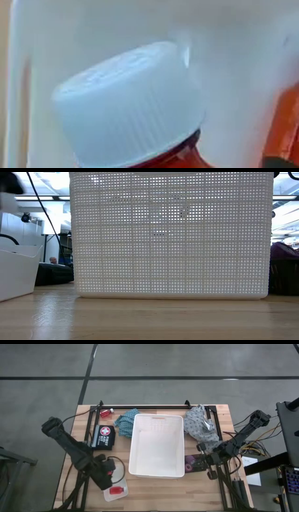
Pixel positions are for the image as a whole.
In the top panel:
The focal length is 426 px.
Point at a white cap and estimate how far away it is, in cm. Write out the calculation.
Pixel: (127, 107)
Endpoints: (67, 137), (193, 80)
Apparent size = √((193 − 67)² + (137 − 80)²) = 138 px
True size ≈ 2.9 cm
Depth = focal length × true size ÷ apparent size = 426 × 2.9 ÷ 138 = 9.0 cm
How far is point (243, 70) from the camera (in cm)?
23.4
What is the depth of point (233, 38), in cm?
23.2
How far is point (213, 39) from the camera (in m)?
0.232
